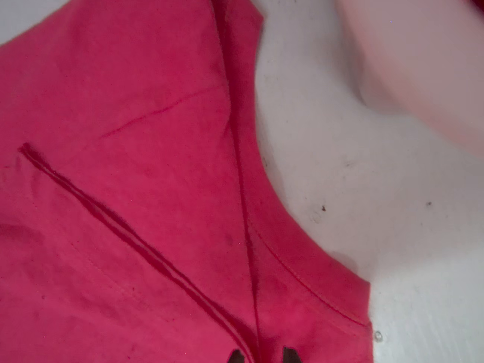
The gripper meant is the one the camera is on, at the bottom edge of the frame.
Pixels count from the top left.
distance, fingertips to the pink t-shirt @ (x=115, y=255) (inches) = 4.2
